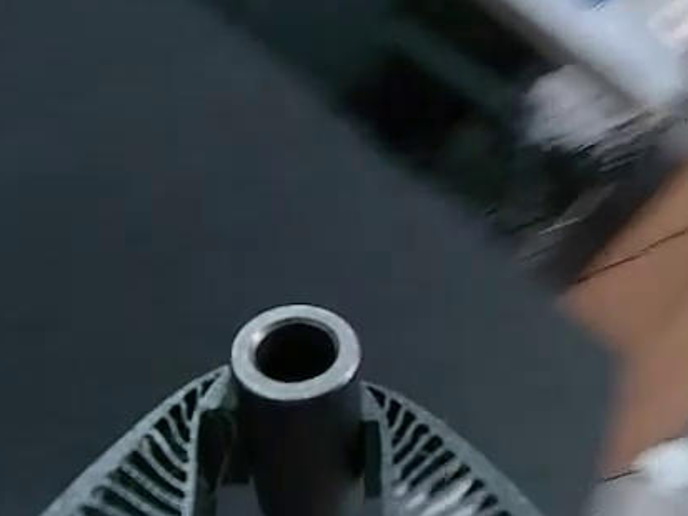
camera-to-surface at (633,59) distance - 47.4 inches.
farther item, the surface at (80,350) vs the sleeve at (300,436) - The surface at (80,350).
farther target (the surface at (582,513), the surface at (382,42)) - The surface at (382,42).
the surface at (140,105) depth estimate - 13.6 inches.
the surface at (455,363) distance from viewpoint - 13.1 inches.
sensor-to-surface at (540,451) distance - 12.5 inches.
